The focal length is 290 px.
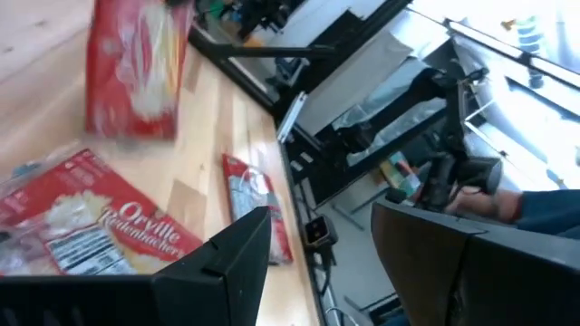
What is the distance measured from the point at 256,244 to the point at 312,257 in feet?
1.295

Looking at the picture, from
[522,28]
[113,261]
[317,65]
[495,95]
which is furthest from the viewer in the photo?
[495,95]

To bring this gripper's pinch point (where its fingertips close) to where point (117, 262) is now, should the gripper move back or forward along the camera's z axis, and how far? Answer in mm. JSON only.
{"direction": "forward", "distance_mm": 88}

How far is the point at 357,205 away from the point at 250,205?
286.6 centimetres

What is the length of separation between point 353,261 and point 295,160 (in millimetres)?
1925

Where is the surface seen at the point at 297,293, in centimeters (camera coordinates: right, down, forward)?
(0.7, 16.5, 37.5)

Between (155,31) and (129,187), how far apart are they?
0.144m

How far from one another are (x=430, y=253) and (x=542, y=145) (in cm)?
397.6

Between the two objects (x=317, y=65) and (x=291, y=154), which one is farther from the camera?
(x=291, y=154)

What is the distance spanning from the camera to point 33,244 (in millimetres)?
169

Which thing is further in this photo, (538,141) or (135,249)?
(538,141)

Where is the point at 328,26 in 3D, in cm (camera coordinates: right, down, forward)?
(42.6, -161.3, 339.8)

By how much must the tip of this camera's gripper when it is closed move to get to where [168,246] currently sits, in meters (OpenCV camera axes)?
(-0.116, 0.050, 0.140)

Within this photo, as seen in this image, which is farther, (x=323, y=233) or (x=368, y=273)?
(x=368, y=273)

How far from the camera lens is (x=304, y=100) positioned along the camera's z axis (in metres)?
0.770

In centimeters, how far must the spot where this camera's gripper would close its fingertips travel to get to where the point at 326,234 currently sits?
34.5

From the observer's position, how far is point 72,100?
0.282 meters

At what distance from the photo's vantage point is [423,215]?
3.15 inches

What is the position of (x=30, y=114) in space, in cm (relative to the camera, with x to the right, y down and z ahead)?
(-21.4, -4.2, 23.8)

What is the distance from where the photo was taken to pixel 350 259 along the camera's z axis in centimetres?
247.8

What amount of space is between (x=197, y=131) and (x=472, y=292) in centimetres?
42.6

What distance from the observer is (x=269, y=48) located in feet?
2.258

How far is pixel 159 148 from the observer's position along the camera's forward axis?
13.48 inches

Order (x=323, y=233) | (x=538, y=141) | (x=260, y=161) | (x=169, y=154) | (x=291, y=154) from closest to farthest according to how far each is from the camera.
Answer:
(x=169, y=154), (x=323, y=233), (x=260, y=161), (x=291, y=154), (x=538, y=141)

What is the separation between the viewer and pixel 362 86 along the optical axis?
3099 millimetres

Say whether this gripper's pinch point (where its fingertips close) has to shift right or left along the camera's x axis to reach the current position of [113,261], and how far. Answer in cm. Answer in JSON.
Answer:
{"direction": "left", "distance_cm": 13.0}

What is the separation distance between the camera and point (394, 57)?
3052mm
